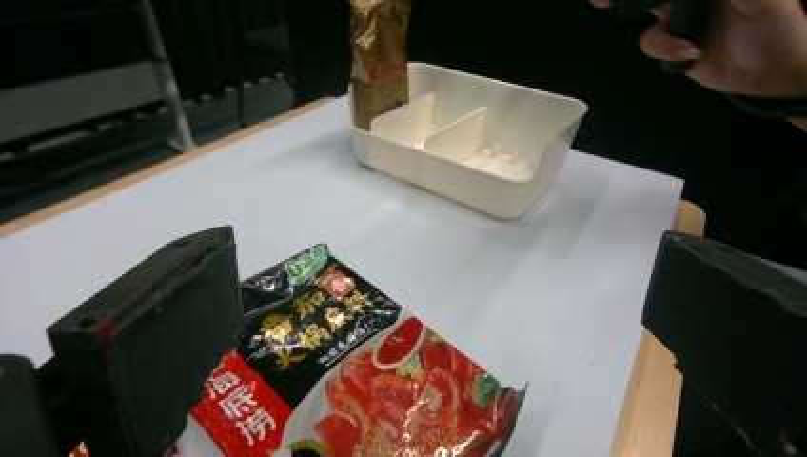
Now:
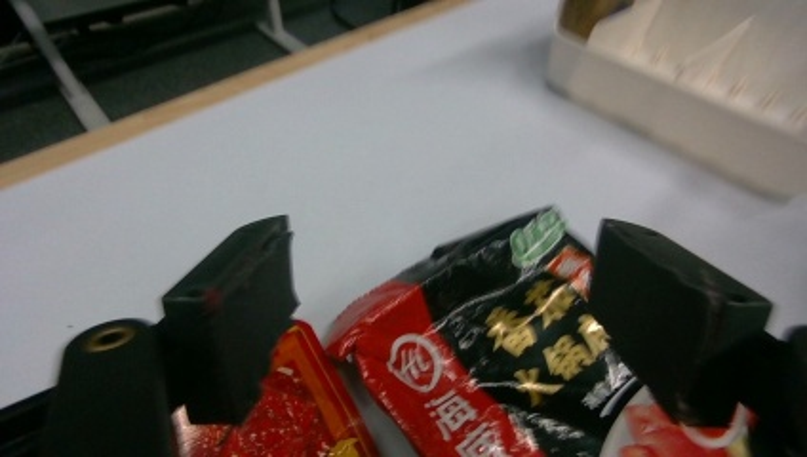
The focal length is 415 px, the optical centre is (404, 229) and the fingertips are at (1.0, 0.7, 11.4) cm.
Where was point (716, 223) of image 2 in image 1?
[460, 241]
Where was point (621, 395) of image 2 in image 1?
[345, 351]
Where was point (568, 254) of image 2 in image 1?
[330, 270]
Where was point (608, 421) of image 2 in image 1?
[328, 368]
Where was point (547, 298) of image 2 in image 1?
[306, 300]
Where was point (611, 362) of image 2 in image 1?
[343, 334]
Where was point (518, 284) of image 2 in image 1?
[292, 296]
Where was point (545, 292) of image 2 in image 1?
[306, 297]
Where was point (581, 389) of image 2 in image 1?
[319, 353]
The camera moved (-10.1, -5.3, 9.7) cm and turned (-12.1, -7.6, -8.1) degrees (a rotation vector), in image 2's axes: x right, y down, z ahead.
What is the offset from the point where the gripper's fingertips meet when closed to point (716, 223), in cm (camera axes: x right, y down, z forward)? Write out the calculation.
Match in image 1: (460, 241)
Lens distortion: small
Without the rotation = (460, 241) rotated by (12.1, 7.6, 8.1) degrees = (523, 164)
Parallax in x = 523 - 716 = -193 px
Pixels from centre = 523 - 404 = 119 px
Depth = (focal length * move right - pixels from centre * move ahead) / parallax = (415 * (-10.1) - 119 * 9.7) / (-193) = (-4191.5 - 1154.3) / (-193) = -5345.8 / (-193) = 27.7 cm
Right of the camera ≈ 21.1 cm
Down from the camera ≈ -0.4 cm
From the fingertips = (right, down, depth) - fingertips = (21.1, -0.4, 27.7) - (1.0, 0.7, 11.4) = (20.1, -1.1, 16.3) cm
Between the fingers? no
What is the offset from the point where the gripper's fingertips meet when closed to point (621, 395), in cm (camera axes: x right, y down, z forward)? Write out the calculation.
Match in image 1: (345, 351)
Lens distortion: small
Without the rotation = (345, 351) rotated by (12.1, 7.6, 8.1) degrees = (392, 254)
Parallax in x = 392 - 621 = -229 px
Pixels from centre = 392 - 404 = -12 px
Depth = (focal length * move right - pixels from centre * move ahead) / parallax = (415 * (-10.1) - (-12) * 9.7) / (-229) = (-4191.5 - (-116.4)) / (-229) = -4075.1 / (-229) = 17.8 cm
Right of the camera = (x - centre x) * depth / focal length = (621 - 404) * 17.8 / 415 = 9.3 cm
Down from the camera = (y - centre y) * depth / focal length = (395 - 229) * 17.8 / 415 = 7.1 cm
From the fingertips = (right, down, depth) - fingertips = (9.3, 7.1, 17.8) - (1.0, 0.7, 11.4) = (8.3, 6.4, 6.4) cm
Between the fingers? no
